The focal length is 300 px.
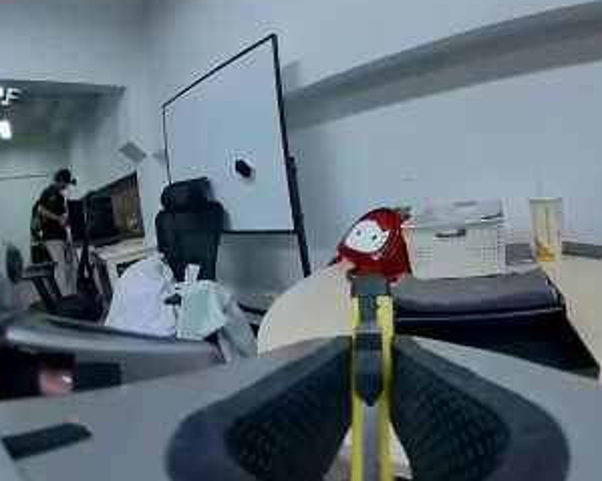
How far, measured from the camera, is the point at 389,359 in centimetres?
10.8

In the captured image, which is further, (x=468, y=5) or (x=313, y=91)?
(x=313, y=91)

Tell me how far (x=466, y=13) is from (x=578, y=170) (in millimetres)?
682

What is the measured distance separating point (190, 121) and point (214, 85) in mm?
339

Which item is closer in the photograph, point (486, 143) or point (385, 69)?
point (486, 143)

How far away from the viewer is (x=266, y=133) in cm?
133.3

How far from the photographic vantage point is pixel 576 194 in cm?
76.2

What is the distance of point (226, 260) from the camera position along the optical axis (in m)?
2.308

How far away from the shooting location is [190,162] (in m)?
1.876

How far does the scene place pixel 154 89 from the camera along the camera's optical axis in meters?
2.513

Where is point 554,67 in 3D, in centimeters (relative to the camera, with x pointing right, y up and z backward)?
(84.8, 57.8, -69.1)

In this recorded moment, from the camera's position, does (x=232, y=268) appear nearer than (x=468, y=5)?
No

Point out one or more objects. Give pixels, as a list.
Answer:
- yellow utility knife (369,437)

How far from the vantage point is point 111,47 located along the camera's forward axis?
2396 mm

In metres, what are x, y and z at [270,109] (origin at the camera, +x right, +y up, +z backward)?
(-0.151, 0.576, -1.289)

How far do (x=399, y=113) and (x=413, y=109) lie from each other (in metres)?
0.069

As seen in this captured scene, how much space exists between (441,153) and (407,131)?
0.181m

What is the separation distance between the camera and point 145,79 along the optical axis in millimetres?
2665
